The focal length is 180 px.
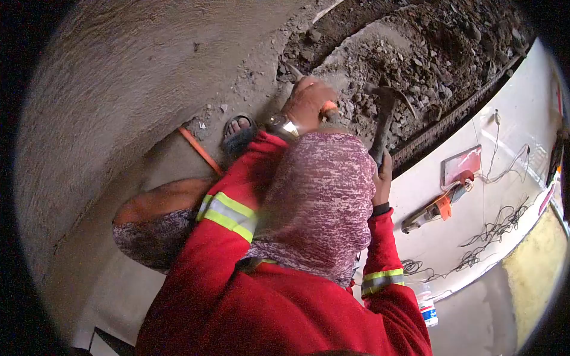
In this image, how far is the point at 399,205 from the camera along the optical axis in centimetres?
56.2

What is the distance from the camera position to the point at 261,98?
496 mm

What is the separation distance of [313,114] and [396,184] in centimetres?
38.4

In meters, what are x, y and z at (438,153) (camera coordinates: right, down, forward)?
(0.482, -0.080, 0.428)

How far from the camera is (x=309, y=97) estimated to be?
33.0 cm

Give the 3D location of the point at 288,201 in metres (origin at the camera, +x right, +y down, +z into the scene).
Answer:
(0.005, 0.029, 0.228)

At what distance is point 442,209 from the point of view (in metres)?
0.486

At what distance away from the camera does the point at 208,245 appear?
26.0 centimetres

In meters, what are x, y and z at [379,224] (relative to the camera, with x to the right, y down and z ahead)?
(0.205, 0.102, 0.353)

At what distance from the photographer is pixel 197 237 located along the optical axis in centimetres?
25.9

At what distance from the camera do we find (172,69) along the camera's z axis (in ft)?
0.645

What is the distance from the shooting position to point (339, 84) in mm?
433

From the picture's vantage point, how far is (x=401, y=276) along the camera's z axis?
0.312 m
